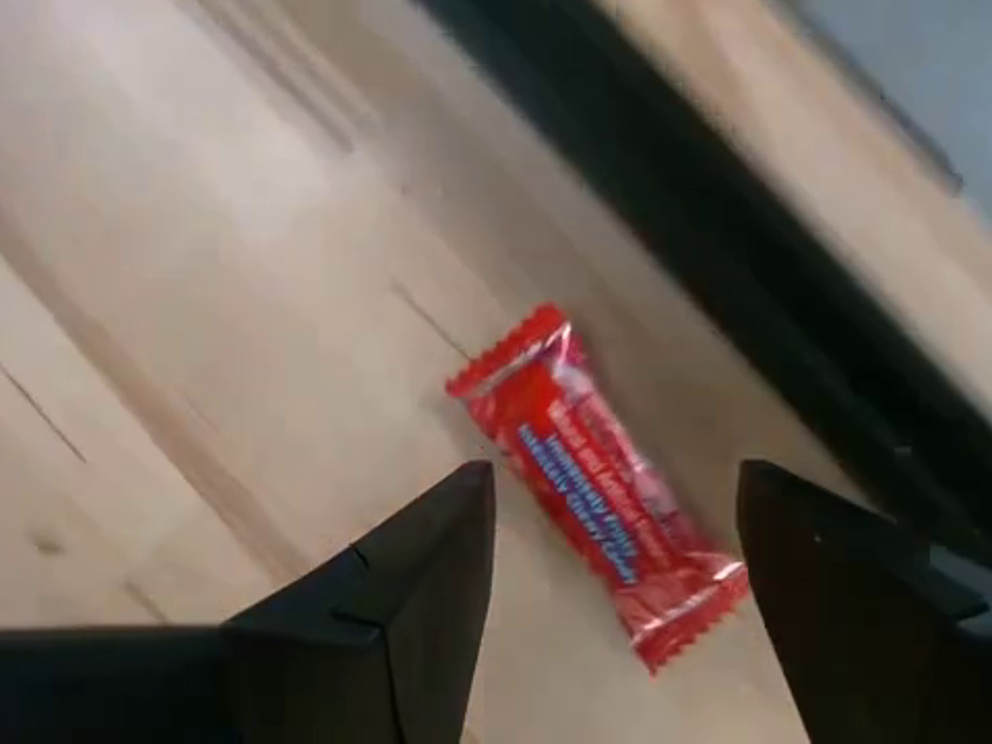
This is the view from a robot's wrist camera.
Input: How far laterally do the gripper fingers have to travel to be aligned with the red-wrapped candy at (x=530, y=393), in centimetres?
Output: About 1.6 cm left.
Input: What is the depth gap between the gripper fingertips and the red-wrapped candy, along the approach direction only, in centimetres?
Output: Approximately 0.9 cm.
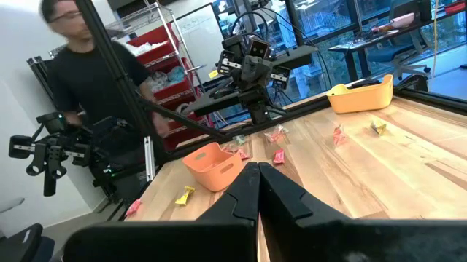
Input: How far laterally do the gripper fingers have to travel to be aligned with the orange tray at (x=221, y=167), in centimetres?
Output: About 4.6 cm left.
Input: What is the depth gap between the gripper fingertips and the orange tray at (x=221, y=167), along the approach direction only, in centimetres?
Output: Approximately 33.1 cm.
